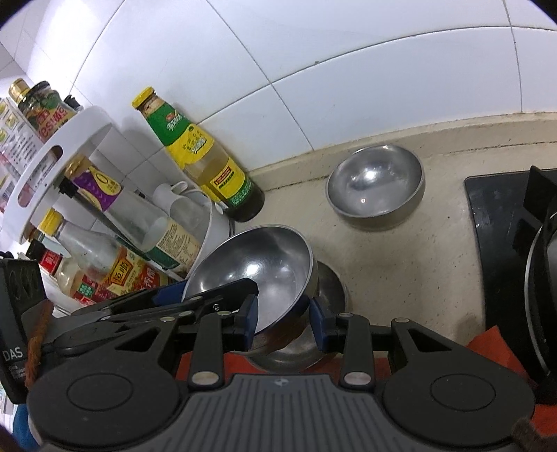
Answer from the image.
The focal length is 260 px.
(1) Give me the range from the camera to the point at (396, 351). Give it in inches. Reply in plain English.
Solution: The point at (396, 351) is at a depth of 2.9 inches.
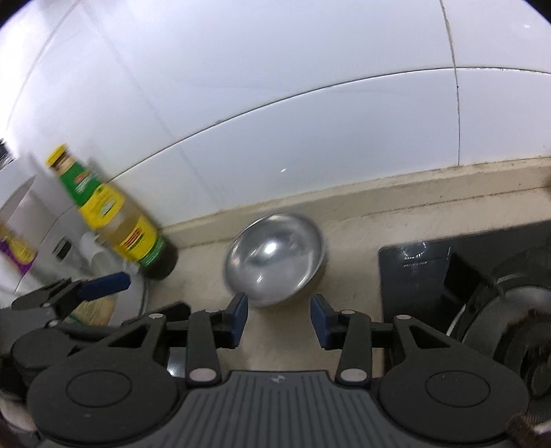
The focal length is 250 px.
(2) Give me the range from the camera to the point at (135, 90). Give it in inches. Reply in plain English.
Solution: The point at (135, 90) is at a depth of 9.0 inches.
